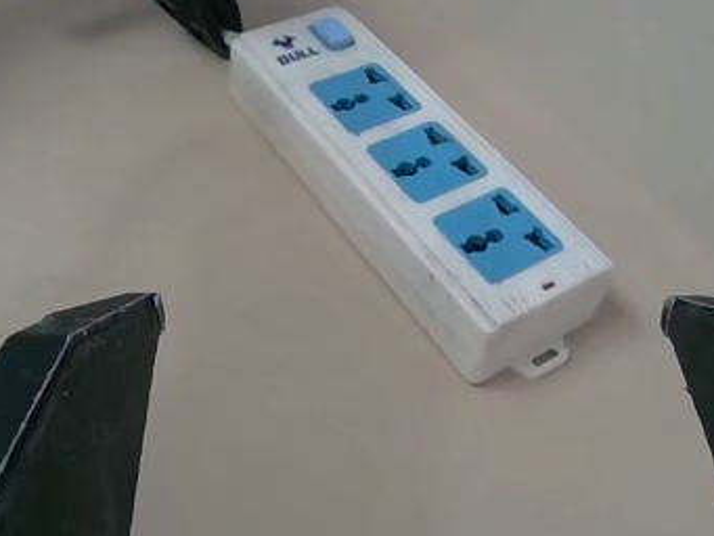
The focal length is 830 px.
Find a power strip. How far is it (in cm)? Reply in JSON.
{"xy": [488, 264], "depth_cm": 28.3}
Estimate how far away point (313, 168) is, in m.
0.33
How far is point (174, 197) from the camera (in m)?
0.33
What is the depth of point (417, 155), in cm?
31.8
